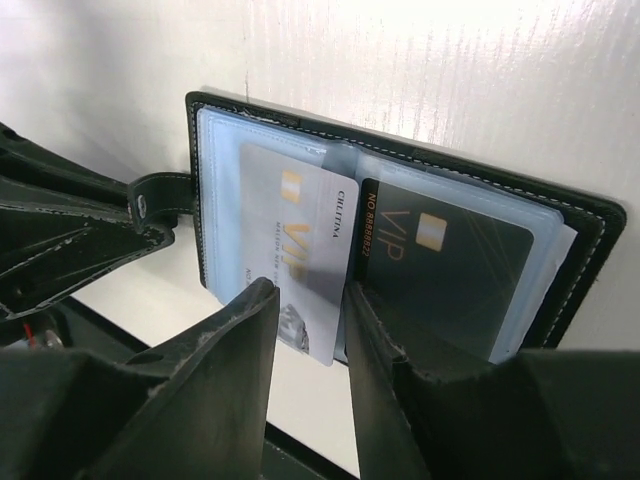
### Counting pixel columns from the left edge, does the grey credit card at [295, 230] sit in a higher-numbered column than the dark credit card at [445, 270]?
no

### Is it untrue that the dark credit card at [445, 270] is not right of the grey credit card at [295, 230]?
yes

